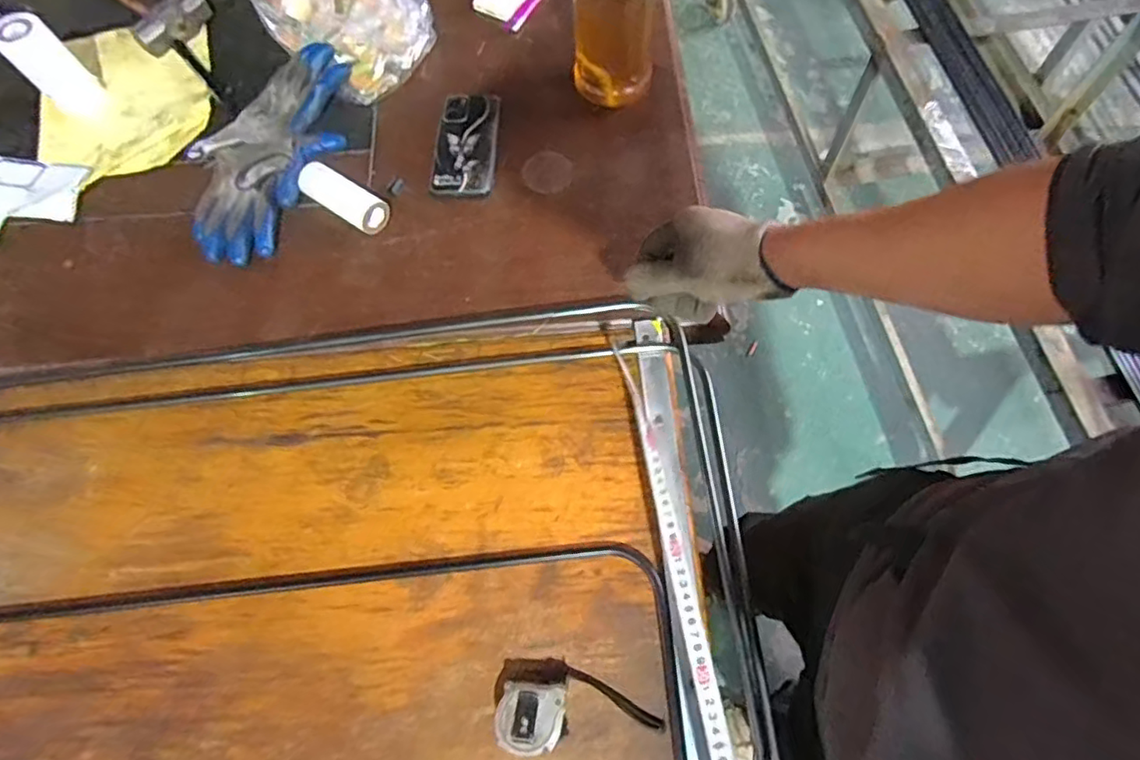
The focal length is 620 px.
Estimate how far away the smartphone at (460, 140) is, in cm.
77.1
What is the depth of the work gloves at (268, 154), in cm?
74.6
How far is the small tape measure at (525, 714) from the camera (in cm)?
52.6
